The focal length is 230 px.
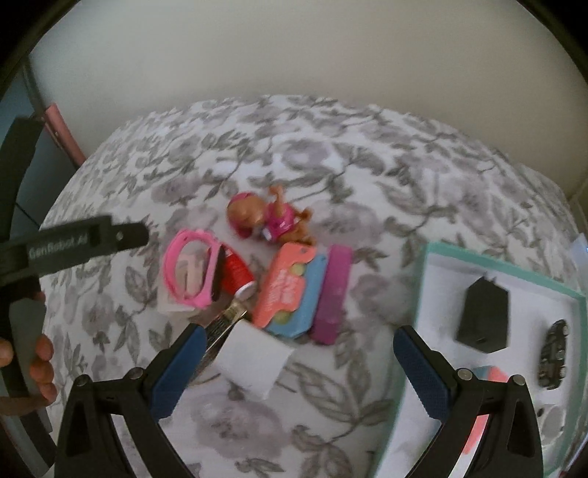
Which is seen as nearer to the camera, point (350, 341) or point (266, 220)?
point (350, 341)

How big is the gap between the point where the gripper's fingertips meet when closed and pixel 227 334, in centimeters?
5.8

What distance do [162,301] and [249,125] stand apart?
0.963 ft

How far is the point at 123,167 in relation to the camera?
320 millimetres

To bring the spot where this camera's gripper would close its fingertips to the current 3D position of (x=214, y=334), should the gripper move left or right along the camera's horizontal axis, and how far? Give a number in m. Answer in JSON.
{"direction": "left", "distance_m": 0.061}

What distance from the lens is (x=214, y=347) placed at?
0.480 ft

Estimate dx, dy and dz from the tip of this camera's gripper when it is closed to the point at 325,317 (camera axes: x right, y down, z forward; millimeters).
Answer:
(18, 5, 29)

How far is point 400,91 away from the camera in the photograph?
295 millimetres

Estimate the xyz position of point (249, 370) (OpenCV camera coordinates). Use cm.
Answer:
(-3.1, 7.1, 12.9)

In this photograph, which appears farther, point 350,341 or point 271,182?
point 271,182

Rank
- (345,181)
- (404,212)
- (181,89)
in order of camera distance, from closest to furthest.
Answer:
(404,212)
(345,181)
(181,89)

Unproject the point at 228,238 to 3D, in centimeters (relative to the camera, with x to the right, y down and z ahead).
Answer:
(-6.6, -1.9, 20.8)

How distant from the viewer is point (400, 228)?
0.642 feet

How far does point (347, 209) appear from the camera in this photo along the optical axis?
0.210 metres

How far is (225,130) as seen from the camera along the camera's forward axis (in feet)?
1.024

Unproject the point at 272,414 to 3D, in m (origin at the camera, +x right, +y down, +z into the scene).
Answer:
(-0.019, 0.112, 0.136)

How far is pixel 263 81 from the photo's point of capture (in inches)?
14.29

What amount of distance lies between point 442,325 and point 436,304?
0.73 inches

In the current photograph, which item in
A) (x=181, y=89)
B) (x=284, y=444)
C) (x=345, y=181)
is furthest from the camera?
(x=181, y=89)

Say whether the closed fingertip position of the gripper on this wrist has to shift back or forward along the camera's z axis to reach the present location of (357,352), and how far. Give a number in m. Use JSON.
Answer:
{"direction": "forward", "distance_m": 0.023}

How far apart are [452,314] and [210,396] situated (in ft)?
0.674

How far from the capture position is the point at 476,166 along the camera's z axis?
23.2cm

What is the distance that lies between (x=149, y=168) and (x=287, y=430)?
402mm

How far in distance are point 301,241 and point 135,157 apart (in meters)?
0.404

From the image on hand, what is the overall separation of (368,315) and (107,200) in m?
0.426

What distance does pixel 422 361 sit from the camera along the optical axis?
75mm
